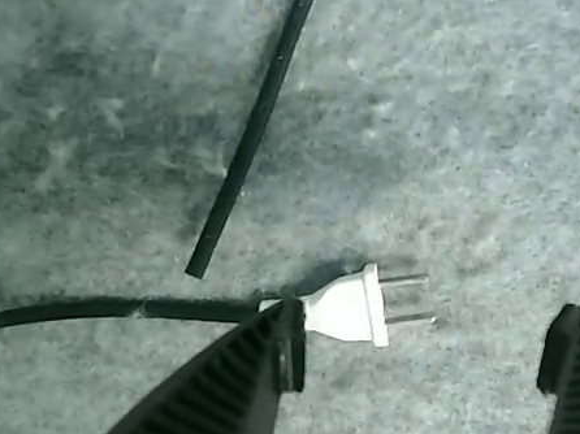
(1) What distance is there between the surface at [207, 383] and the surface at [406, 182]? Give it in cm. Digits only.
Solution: 9.6
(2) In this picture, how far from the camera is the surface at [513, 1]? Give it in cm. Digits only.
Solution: 16.9
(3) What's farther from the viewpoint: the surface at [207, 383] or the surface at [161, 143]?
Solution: surface at [161, 143]
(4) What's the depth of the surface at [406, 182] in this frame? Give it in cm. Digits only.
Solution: 17.4
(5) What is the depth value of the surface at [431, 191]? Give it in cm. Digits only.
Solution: 17.3
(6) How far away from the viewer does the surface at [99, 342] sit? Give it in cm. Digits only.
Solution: 19.2
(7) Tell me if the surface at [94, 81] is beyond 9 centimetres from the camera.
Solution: yes
